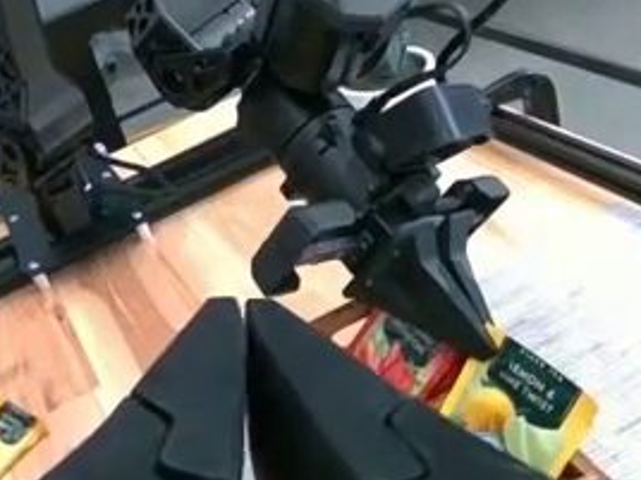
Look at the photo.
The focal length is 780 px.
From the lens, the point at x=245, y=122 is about 47.5 cm away.
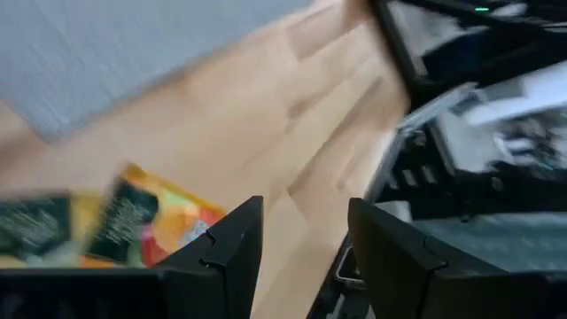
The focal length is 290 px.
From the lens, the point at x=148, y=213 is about 16.8 cm away.
